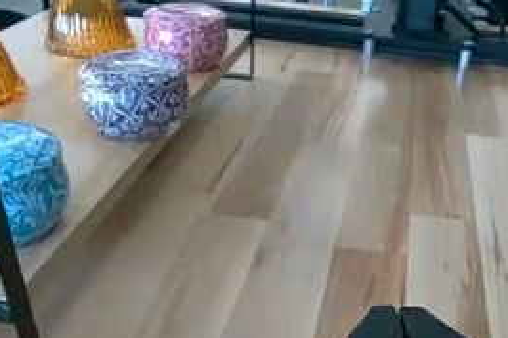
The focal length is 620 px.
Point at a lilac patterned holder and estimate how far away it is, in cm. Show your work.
Pixel: (132, 81)
Endpoints: (81, 95), (188, 95)
Apparent span = 188 - 81 = 107 px
Physical span ≈ 6.0 cm
Depth = focal length × physical span / apparent span = 620 × 6.0 / 107 = 34.8 cm
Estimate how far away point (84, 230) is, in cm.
29.7
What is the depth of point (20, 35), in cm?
51.2
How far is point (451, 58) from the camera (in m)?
0.706
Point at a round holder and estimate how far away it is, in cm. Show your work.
Pixel: (182, 25)
Endpoints: (144, 38), (226, 38)
Apparent span = 226 - 144 = 82 px
Physical span ≈ 6.1 cm
Depth = focal length × physical span / apparent span = 620 × 6.1 / 82 = 46.1 cm
